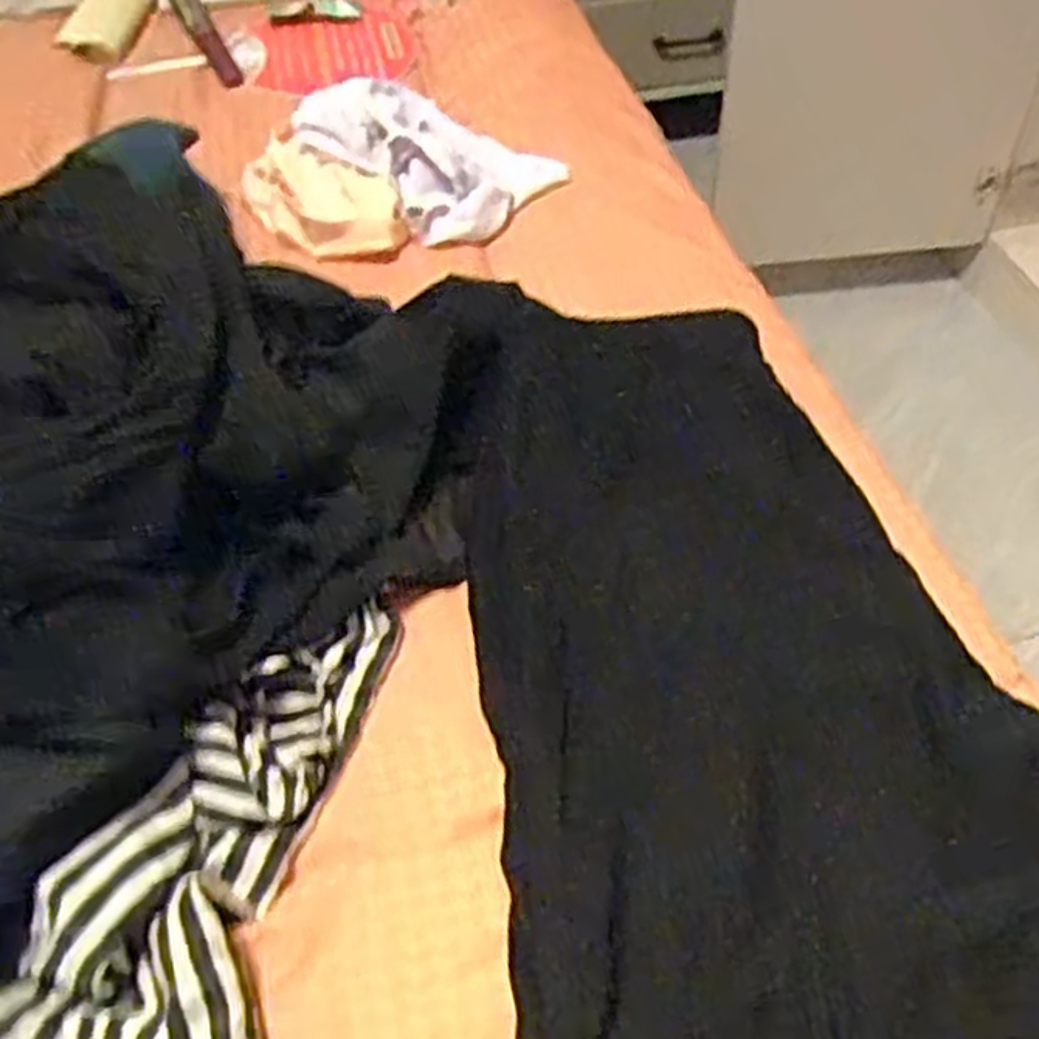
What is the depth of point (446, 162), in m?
0.899
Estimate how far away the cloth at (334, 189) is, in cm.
88.7
